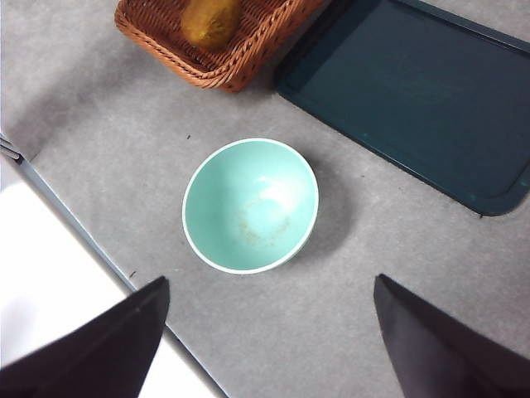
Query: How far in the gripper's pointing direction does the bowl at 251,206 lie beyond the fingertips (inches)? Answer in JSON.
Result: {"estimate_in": 9.4}
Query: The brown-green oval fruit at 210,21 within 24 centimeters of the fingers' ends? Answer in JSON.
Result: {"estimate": false}
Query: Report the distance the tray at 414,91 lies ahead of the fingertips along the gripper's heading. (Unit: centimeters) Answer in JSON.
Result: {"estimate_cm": 27.0}
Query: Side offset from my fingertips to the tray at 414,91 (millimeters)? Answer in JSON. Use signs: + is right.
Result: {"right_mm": 137}
